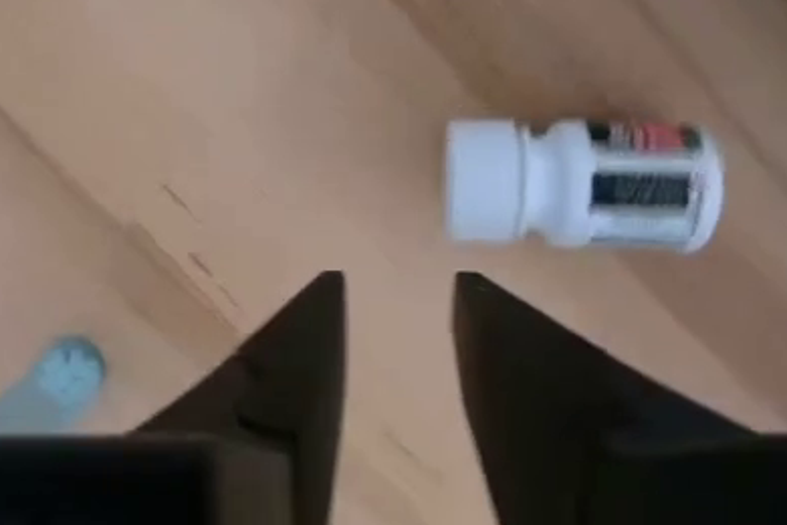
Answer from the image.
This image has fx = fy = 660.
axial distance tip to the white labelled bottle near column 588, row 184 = 5.8 cm
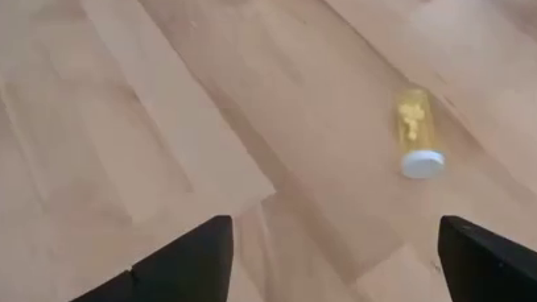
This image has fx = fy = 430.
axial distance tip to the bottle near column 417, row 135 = 20.4 cm
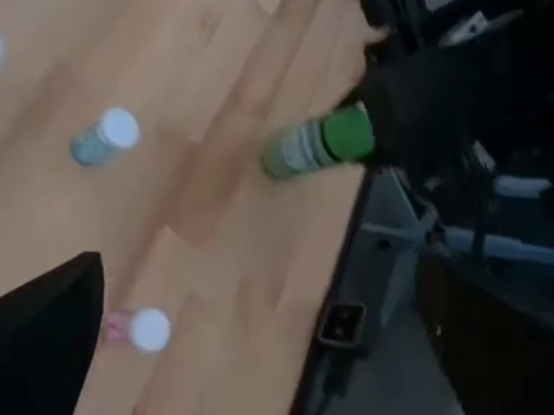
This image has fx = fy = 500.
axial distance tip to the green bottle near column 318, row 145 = 31.7 cm
